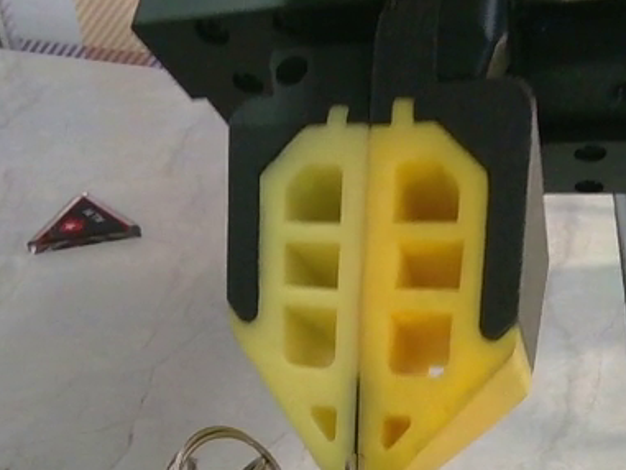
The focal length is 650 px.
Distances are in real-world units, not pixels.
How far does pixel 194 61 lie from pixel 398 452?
85mm

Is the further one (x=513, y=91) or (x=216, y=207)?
(x=216, y=207)

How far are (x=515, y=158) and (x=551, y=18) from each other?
0.043 meters

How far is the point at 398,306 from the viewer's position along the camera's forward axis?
0.326 feet

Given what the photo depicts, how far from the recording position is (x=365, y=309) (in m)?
0.102

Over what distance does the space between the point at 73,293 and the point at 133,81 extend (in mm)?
344

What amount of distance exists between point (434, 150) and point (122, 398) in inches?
10.50

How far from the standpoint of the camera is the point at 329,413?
4.14 inches

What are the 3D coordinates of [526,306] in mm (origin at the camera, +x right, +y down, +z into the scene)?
(33, 11, 96)

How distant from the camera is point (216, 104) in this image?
0.471 feet

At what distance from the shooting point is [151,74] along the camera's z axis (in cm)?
69.7

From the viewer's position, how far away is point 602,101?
0.415 feet

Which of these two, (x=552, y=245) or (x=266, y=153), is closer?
(x=266, y=153)

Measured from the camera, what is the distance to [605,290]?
39.1cm

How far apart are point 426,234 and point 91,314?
31.7 cm

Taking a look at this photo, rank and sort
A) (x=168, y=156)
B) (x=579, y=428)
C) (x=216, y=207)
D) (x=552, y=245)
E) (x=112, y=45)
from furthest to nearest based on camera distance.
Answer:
(x=112, y=45), (x=168, y=156), (x=216, y=207), (x=552, y=245), (x=579, y=428)

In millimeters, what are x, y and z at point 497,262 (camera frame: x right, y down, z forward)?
(27, 4, 93)

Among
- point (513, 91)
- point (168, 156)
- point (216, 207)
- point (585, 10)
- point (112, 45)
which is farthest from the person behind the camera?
point (112, 45)

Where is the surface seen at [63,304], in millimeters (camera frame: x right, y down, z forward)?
(-146, 41, 384)

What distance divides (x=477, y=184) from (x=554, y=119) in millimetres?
48

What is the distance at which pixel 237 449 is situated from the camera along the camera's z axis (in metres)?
0.294

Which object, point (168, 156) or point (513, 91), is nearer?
point (513, 91)

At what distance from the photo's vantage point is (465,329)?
0.095 metres
